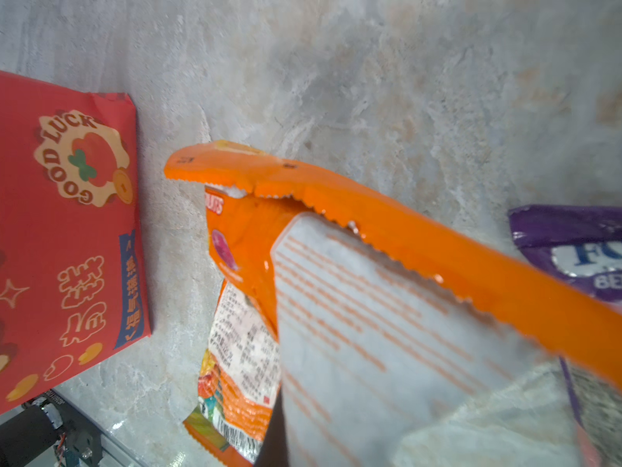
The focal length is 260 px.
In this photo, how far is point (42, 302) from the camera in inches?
5.89

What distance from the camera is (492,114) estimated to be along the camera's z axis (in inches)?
4.76

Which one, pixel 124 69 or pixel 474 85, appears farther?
pixel 124 69

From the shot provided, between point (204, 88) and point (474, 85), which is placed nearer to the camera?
point (474, 85)

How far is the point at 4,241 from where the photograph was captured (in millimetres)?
130

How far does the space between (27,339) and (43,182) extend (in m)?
0.086

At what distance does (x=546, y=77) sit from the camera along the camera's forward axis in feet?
0.366

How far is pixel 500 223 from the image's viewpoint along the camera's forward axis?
12.9 cm

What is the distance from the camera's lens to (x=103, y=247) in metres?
0.180

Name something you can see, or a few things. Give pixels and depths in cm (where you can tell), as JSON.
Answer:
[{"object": "orange snack", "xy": [420, 259]}, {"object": "paper bag", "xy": [35, 242], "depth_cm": 14.2}]

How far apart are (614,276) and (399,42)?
0.129 meters

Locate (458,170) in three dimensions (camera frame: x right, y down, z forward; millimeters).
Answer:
(73, -29, 130)

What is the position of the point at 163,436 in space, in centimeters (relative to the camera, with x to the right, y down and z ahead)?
(-16.8, 21.7, 29.5)

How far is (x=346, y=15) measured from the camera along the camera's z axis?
135mm

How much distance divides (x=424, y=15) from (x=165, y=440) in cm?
42.2

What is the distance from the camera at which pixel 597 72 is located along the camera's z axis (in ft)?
0.346

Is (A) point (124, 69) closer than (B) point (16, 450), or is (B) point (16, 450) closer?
(A) point (124, 69)

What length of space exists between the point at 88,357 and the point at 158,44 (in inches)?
8.82
